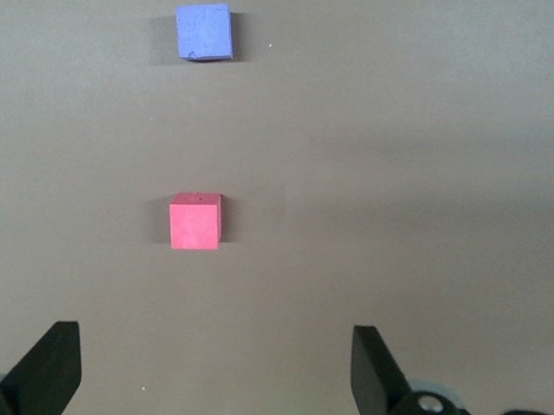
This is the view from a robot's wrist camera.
true width of the block at <203, 25>: 62 millimetres
dist the red-pink cube at <195, 212> to the block at <203, 25>: 226 millimetres
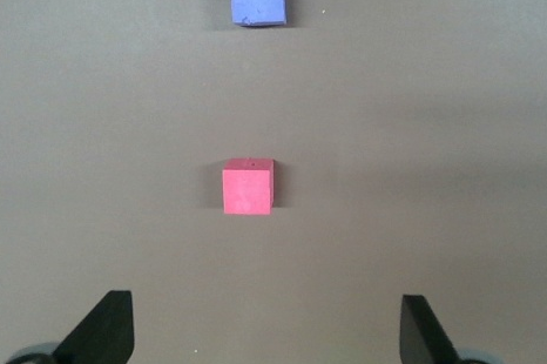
true width of the red-pink cube: 63 millimetres
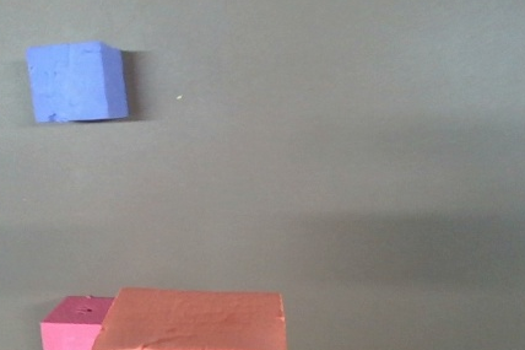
true width of the purple-blue cube at <76, 79>: 77 millimetres
